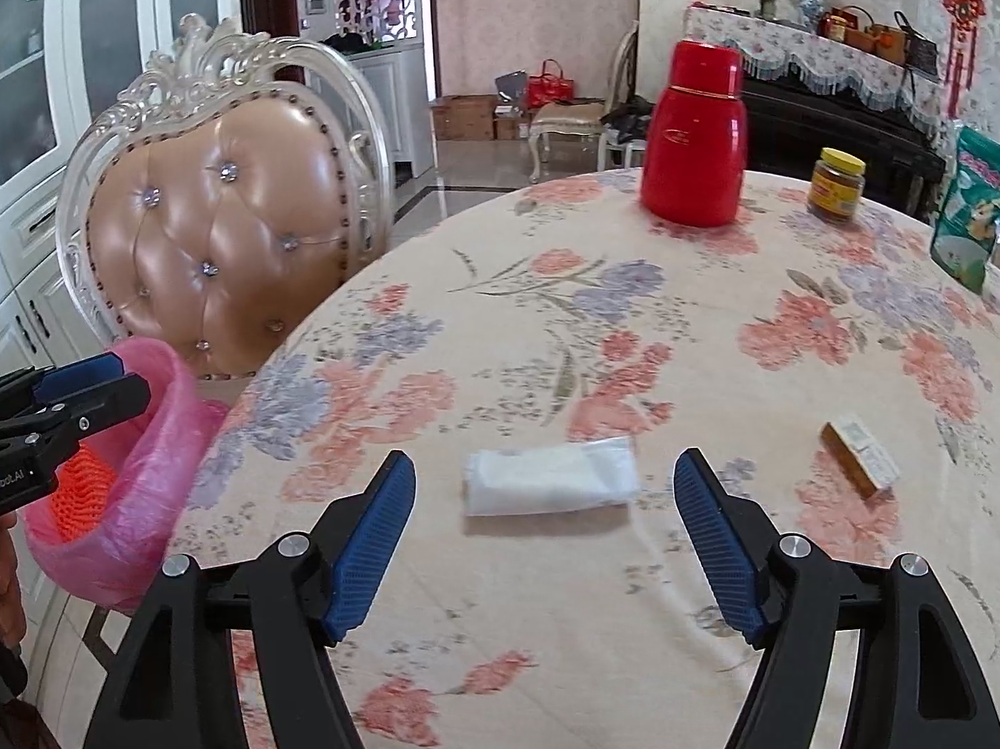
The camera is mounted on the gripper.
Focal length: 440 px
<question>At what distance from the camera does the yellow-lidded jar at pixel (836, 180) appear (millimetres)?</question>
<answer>532 millimetres</answer>
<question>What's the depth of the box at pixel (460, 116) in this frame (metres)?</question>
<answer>3.508 metres</answer>
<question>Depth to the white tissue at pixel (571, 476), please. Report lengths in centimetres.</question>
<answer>23.2 centimetres</answer>
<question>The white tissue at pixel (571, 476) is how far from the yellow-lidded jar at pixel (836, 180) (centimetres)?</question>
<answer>62.1 centimetres</answer>
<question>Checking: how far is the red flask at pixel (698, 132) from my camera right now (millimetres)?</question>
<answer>455 millimetres</answer>
